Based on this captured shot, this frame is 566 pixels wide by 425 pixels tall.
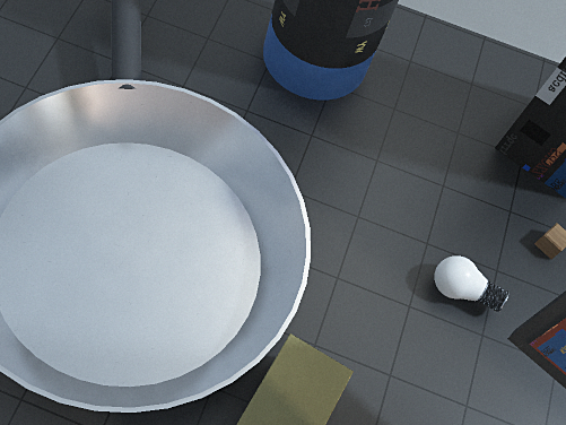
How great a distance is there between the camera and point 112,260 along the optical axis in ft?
1.75

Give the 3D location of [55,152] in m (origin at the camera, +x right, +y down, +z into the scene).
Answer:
(-0.165, -0.044, 0.560)

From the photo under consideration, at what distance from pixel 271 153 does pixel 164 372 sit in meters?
0.17

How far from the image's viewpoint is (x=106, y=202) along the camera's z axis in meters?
0.55

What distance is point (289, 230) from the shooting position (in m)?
0.54

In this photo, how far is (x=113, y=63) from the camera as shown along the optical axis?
56.6 cm

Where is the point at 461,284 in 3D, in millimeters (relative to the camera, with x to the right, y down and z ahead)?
(122, 49, 551)

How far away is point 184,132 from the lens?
1.893 feet

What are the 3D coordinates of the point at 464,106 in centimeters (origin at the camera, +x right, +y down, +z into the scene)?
(14.9, -8.7, 66.3)

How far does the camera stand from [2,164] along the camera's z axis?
530 mm

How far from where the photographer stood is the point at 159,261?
1.773 ft

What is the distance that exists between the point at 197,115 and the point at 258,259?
0.372 ft

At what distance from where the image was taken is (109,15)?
0.64 m

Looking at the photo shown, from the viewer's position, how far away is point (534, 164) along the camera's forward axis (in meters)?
0.63
